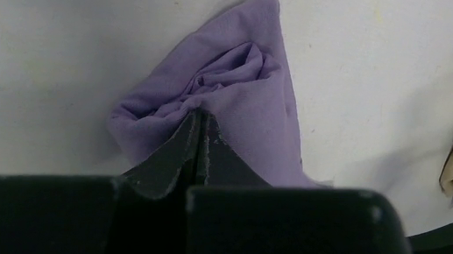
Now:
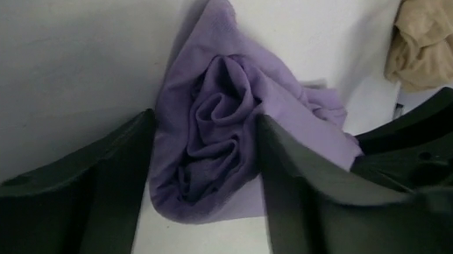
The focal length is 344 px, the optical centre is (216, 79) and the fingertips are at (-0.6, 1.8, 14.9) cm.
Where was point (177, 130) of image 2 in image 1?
[173, 74]
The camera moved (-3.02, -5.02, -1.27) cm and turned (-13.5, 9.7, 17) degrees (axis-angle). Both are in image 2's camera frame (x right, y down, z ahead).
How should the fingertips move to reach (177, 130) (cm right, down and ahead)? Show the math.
Match in image 1: (173, 74)
Lens distortion: small
With the camera's turn undone = (173, 74) rotated by (13.5, -9.7, -17) degrees = (98, 13)
Shift in y = 13 - 130 = -117 px
Pixels from centre = 13 - 79 = -66 px
Depth = (focal length × move down - pixels from centre × move ahead) / shift = (344 × (-5.02) - (-66) × (-1.27)) / (-117) = (-1726.88 - 83.82) / (-117) = -1810.7 / (-117) = 15.5 cm
Right of the camera = (x - centre x) × depth / focal length = (177 - 216) × 15.5 / 344 = -1.8 cm
Down from the camera = (y - centre y) × depth / focal length = (130 - 79) × 15.5 / 344 = 2.3 cm
From the fingertips = (right, down, depth) - fingertips = (-1.8, 2.3, 15.5) - (-0.6, 1.8, 14.9) = (-1.2, 0.5, 0.6) cm
Between the fingers? yes
